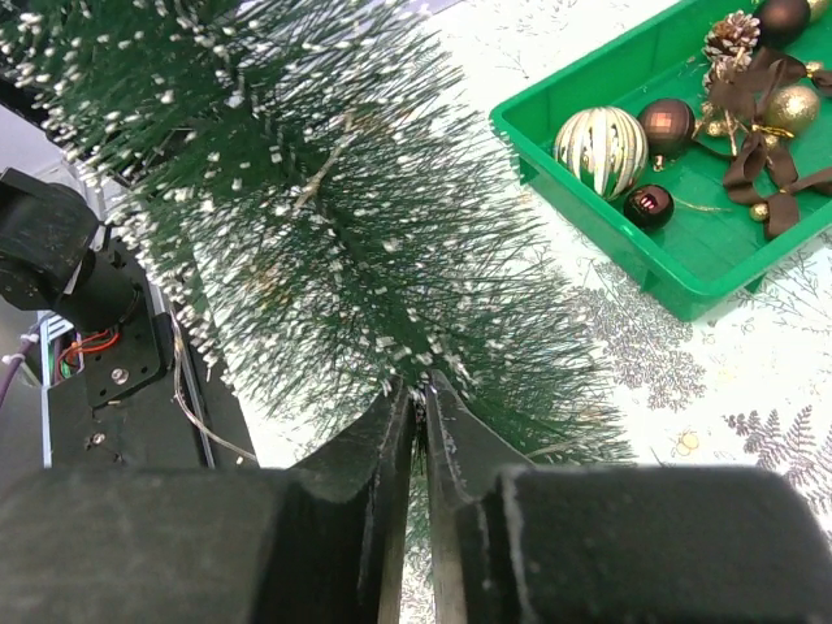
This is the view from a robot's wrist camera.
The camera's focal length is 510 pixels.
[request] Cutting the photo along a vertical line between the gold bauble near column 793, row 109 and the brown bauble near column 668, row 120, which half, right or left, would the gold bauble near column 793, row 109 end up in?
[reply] Right
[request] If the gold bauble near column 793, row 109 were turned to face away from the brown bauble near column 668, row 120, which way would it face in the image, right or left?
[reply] Right
